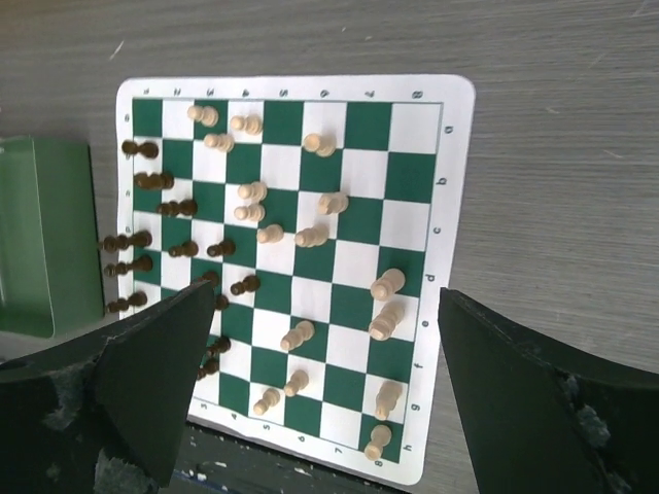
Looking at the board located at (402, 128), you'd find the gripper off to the left in this shot.
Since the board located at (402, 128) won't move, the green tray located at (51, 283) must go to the right in the image to meet it.
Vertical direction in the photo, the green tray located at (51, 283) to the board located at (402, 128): up.
